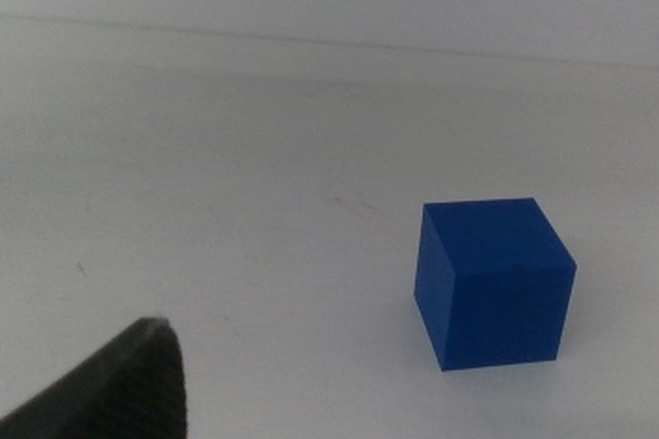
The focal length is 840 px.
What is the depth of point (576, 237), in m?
0.45
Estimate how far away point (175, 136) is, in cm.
49.2
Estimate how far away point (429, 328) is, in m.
0.37
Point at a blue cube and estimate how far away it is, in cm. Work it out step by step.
Position in the image: (496, 272)
Edges: (491, 202), (499, 363)
Apparent span = sqrt((499 - 491)**2 + (363 - 202)**2) = 161 px
Actual span ~ 6.8 cm
Depth = focal length * actual span / apparent span = 840 * 6.8 / 161 = 35.5 cm
